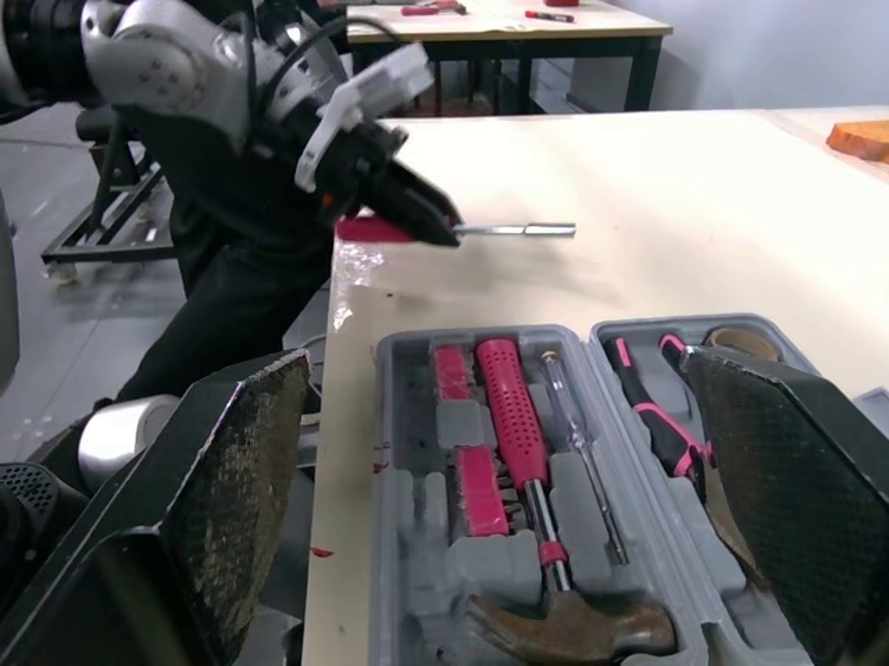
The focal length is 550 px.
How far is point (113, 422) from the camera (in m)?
0.361
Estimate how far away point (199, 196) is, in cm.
84.8
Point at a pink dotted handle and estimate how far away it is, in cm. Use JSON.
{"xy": [520, 437], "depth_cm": 26.3}
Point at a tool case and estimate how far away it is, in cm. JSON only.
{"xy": [427, 568], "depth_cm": 22.1}
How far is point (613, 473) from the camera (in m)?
0.250
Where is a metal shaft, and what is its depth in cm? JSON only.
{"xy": [566, 408], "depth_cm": 28.4}
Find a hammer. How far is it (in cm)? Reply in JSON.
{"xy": [578, 632], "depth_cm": 19.5}
